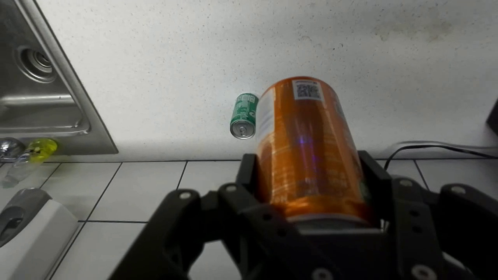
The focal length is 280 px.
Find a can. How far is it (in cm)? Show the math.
Location: (305, 136)
Opposite edges: (257, 155), (355, 146)
Span in the image = sqrt((355 - 257)**2 + (155 - 146)**2) = 98 px
Physical span ~ 5.2 cm
Distance from the camera = focal length * physical span / span in the image = 280 * 5.2 / 98 = 14.9 cm
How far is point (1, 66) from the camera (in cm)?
80.7
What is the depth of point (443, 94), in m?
0.610
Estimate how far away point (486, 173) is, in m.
0.699
